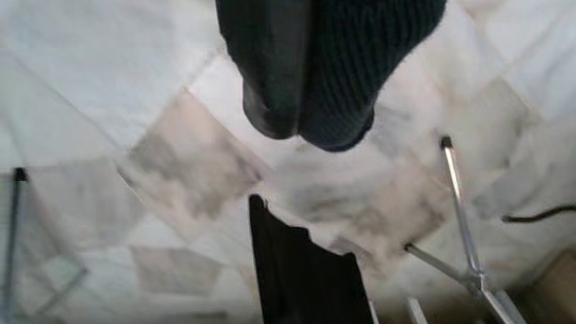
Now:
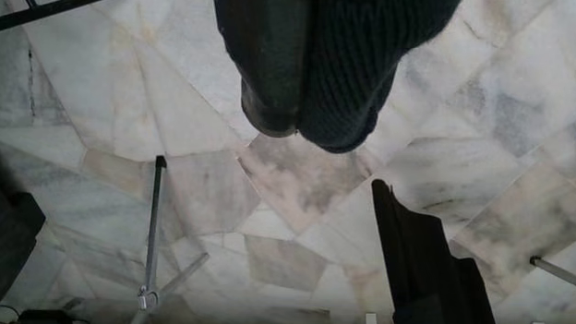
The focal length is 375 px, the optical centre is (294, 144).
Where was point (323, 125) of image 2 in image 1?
on the gripper
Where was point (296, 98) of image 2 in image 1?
on the gripper
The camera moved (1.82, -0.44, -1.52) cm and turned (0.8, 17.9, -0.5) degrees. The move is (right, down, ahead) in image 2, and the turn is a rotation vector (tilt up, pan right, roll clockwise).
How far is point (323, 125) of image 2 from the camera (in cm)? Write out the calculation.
In image 1: it moves with the camera, so can't triangulate
Estimated depth ≈ 6.8 cm
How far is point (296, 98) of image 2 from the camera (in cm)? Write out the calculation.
In image 1: it moves with the camera, so can't triangulate
Estimated depth ≈ 6.5 cm
